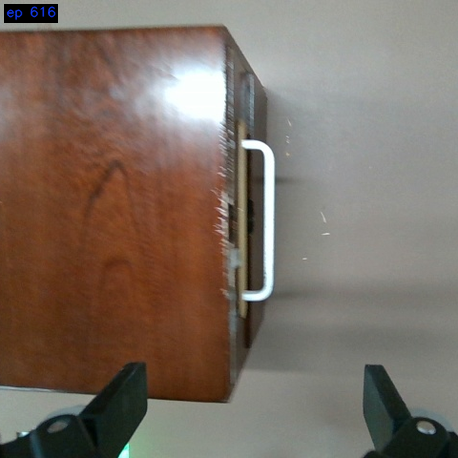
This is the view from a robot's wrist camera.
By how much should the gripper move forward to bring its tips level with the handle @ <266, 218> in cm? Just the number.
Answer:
21.9
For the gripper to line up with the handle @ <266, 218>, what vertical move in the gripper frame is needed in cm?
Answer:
up 5.8
